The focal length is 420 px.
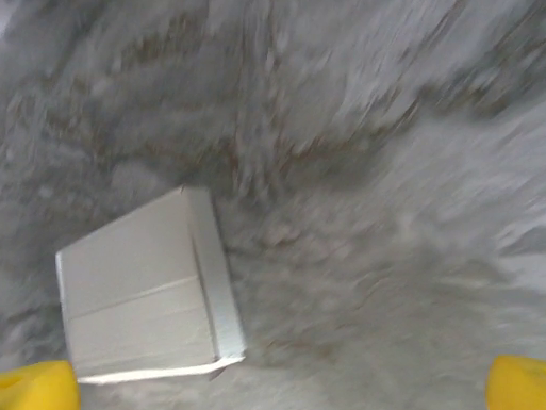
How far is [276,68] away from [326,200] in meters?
0.107

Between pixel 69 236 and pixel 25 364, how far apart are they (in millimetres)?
196

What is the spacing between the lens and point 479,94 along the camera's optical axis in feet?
0.751

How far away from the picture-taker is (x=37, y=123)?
0.518 m

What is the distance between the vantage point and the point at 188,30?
367 millimetres

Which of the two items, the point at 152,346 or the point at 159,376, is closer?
the point at 152,346

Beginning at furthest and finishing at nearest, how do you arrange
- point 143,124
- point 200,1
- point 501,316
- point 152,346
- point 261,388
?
point 143,124, point 200,1, point 152,346, point 261,388, point 501,316

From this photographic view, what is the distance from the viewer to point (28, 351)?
516 mm

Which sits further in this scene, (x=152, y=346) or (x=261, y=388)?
(x=152, y=346)

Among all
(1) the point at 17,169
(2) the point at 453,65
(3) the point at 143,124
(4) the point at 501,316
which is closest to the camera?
(4) the point at 501,316

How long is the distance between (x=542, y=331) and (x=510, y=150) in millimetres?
95

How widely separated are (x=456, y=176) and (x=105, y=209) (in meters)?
0.338

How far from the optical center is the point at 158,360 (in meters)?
0.326

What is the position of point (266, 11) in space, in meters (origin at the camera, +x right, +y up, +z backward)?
(-0.005, 0.146, -0.318)

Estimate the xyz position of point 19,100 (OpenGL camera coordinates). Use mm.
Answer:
(-331, 136, -548)

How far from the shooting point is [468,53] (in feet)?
0.766

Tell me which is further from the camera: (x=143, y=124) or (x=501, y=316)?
(x=143, y=124)

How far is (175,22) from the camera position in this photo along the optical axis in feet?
1.240

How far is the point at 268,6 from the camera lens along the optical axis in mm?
317

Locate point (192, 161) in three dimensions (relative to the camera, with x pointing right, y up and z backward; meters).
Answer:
(-0.069, 0.037, -0.358)

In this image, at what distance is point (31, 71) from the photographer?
533mm

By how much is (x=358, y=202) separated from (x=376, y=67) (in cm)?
8.6

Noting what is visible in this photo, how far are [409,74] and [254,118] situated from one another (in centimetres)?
11.8
